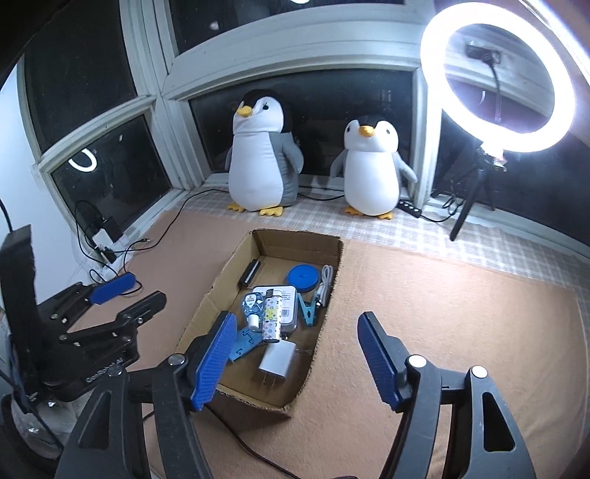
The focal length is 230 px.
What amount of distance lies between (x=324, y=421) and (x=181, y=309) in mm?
305

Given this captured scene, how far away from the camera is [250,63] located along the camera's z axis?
0.359m

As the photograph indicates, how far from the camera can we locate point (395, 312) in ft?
1.018

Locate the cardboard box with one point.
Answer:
(305, 356)

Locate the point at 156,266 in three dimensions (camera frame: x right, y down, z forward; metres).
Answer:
(-0.330, 0.024, 0.467)

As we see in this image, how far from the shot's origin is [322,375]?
26.6 centimetres

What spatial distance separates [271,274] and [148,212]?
20.93 inches

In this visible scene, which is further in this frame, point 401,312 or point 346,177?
point 346,177

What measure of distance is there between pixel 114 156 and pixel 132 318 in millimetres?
632

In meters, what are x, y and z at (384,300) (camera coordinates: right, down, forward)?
(0.136, 0.068, 0.330)

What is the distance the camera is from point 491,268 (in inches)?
12.71

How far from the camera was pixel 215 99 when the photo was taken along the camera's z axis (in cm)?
51.8

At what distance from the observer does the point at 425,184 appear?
1.403 feet

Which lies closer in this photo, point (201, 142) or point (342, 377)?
point (342, 377)

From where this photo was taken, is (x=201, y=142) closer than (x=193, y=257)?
No

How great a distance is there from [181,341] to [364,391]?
243 millimetres

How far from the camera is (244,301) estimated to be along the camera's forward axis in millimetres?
304

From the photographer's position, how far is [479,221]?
41.3cm
